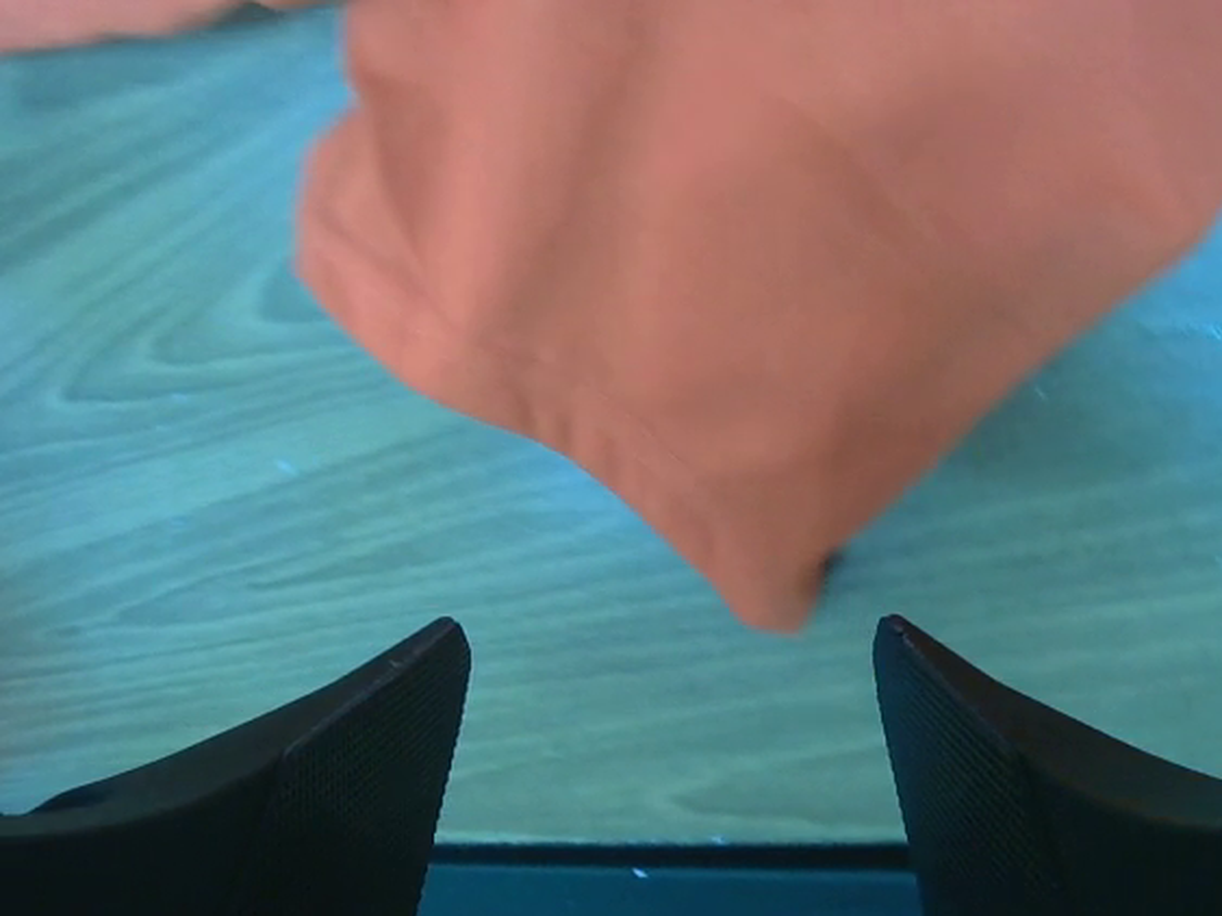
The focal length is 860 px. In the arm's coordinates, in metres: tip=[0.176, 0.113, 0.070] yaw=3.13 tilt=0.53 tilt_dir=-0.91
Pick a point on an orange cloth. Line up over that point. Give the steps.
Orange cloth: pixel (734, 250)
Going straight down, the gripper lands at: (757, 505)
Offset right in the picture ~ -0.005 m
Offset up in the picture ~ 0.057 m
Picture right, in the arm's axes = (cos(yaw), sin(yaw)) = (cos(3.13), sin(3.13)) = (-1.000, 0.012)
Picture up, in the arm's axes = (-sin(yaw), cos(yaw)) = (-0.012, -1.000)
Move = offset right * picture right + offset up * picture up = -0.005 * (-1.000, 0.012) + 0.057 * (-0.012, -1.000) = (0.004, -0.057) m
New position = tip + move = (0.176, 0.113) + (0.004, -0.057) = (0.180, 0.056) m
Distance to move = sqrt(0.004**2 + (-0.057)**2) = 0.057 m
Lined up before the move (within 0.02 m)? 0.057 >= 0.02, so no
